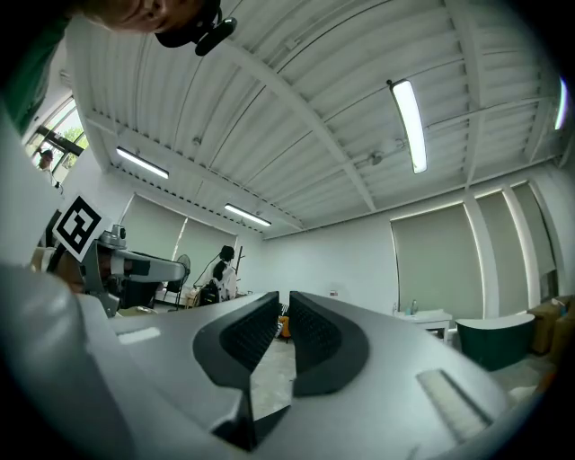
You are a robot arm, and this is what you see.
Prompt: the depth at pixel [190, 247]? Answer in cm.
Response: 332.9 cm

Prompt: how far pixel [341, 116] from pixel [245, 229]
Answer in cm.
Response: 407.2 cm

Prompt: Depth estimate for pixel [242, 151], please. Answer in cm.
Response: 177.7 cm

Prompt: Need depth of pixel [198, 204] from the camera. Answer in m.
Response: 3.414 m

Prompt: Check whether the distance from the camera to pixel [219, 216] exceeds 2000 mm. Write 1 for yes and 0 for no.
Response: 1

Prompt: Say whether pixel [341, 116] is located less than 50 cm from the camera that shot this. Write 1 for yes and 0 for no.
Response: 0

